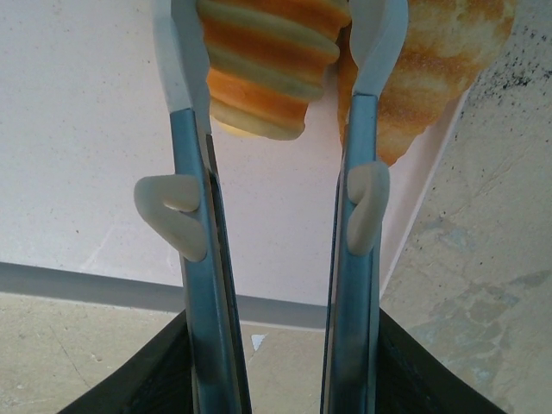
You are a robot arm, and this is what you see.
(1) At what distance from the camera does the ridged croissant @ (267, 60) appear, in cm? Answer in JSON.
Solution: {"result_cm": 12.4}
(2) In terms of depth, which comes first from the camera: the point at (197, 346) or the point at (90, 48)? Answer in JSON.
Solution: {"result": "point at (197, 346)"}
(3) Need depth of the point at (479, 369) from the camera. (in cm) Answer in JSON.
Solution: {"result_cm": 26.5}
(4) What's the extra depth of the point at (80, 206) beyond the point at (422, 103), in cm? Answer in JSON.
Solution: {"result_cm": 2.9}
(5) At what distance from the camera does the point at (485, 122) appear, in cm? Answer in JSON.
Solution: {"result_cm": 19.1}
